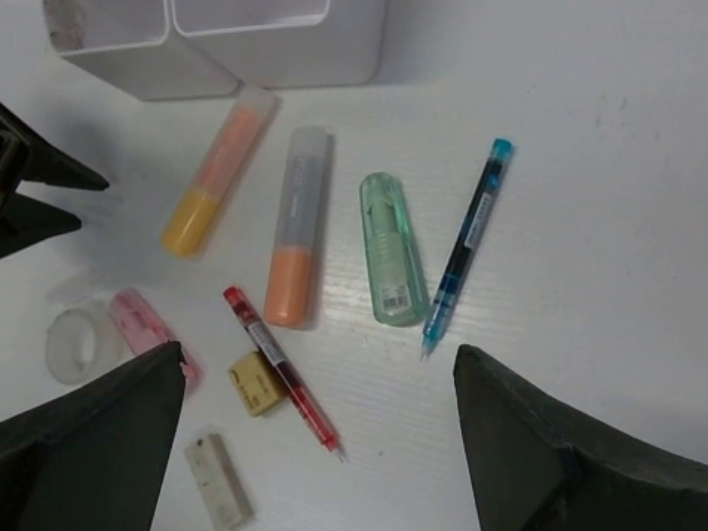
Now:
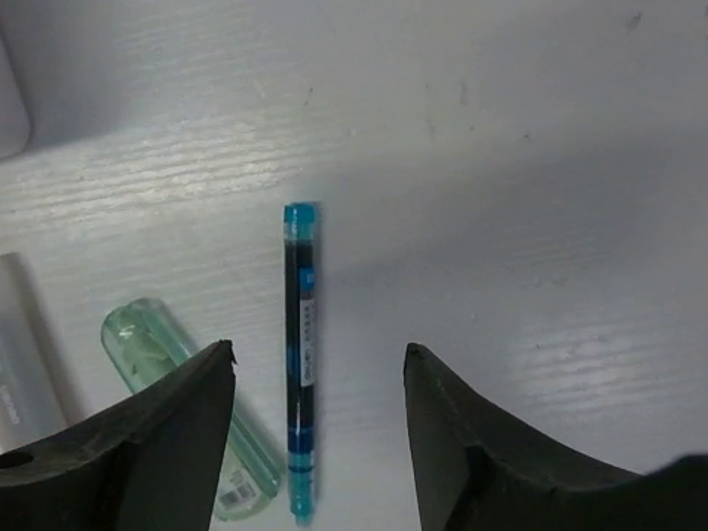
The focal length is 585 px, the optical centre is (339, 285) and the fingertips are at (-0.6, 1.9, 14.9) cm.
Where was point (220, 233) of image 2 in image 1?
[451, 149]
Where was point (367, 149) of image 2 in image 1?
[555, 122]
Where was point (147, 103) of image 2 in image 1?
[443, 73]
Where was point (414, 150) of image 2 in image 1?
[583, 129]
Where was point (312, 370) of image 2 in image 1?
[474, 239]
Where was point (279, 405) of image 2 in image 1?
[442, 262]
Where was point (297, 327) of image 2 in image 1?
[475, 207]
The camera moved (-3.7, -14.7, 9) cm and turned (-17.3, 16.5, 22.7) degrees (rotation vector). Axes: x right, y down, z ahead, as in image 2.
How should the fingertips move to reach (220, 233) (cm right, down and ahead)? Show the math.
Same point in image 1: (451, 149)
Lens distortion: small
Without the rotation = (451, 149) rotated by (17.3, -16.5, -22.7) degrees = (180, -58)
Disparity in y = -58 - 233 = -291 px
Pixels from centre = -58 - 285 = -343 px
Depth = (focal length * move down - pixels from centre * move ahead) / disparity = (585 * (-14.7) - (-343) * 9) / (-291) = (-8599.5 - (-3087)) / (-291) = -5512.5 / (-291) = 18.9 cm
Right of the camera = (x - centre x) * depth / focal length = (220 - 339) * 18.9 / 585 = -3.8 cm
Down from the camera = (y - centre y) * depth / focal length = (233 - 285) * 18.9 / 585 = -1.7 cm
From the fingertips = (right, down, depth) - fingertips = (-3.8, -1.7, 18.9) - (-0.6, 1.9, 14.9) = (-3.2, -3.6, 4.0) cm
Would the fingertips close on that exact spot? no
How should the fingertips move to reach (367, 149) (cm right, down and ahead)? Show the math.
Same point in image 1: (555, 122)
Lens distortion: small
Without the rotation = (555, 122) rotated by (17.3, -16.5, -22.7) degrees = (276, -124)
Disparity in y = -124 - 149 = -273 px
Pixels from centre = -124 - 285 = -409 px
Depth = (focal length * move down - pixels from centre * move ahead) / disparity = (585 * (-14.7) - (-409) * 9) / (-273) = (-8599.5 - (-3681)) / (-273) = -4918.5 / (-273) = 18.0 cm
Right of the camera = (x - centre x) * depth / focal length = (367 - 339) * 18.0 / 585 = 0.9 cm
Down from the camera = (y - centre y) * depth / focal length = (149 - 285) * 18.0 / 585 = -4.2 cm
From the fingertips = (right, down, depth) - fingertips = (0.9, -4.2, 18.0) - (-0.6, 1.9, 14.9) = (1.5, -6.1, 3.1) cm
Would the fingertips close on that exact spot? no
